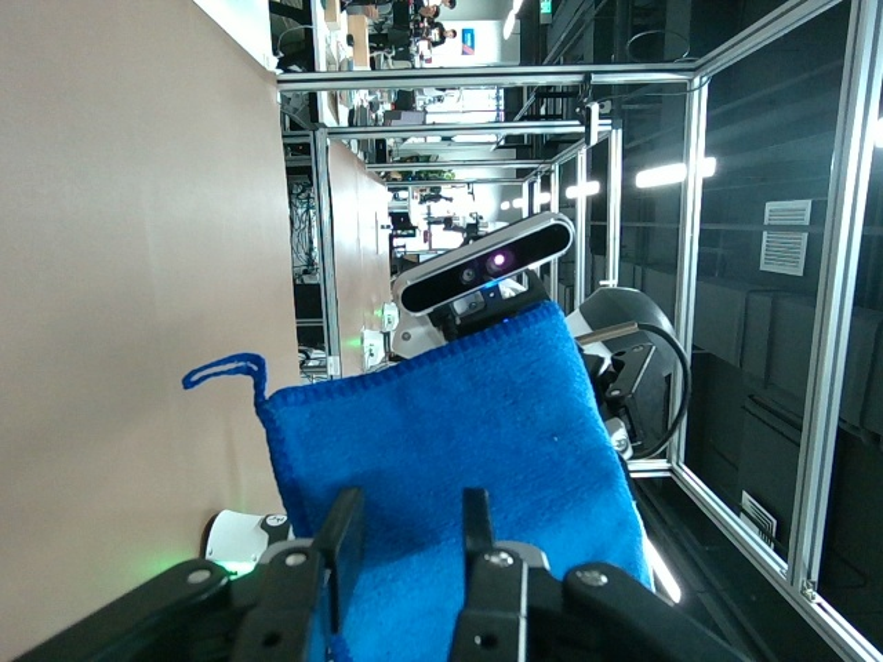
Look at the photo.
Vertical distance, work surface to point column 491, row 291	45.9 centimeters
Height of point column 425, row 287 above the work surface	41.5 centimeters
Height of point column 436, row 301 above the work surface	42.2 centimeters
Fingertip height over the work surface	41.3 centimeters
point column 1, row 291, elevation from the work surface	0.0 centimeters
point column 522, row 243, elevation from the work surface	47.8 centimeters
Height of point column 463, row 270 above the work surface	44.0 centimeters
